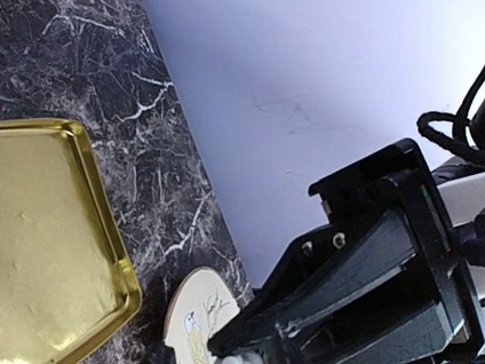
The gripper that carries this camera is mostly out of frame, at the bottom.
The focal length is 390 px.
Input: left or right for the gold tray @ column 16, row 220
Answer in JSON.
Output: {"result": "left"}
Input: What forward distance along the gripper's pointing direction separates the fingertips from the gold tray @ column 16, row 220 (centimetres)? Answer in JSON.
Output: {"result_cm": 14.2}
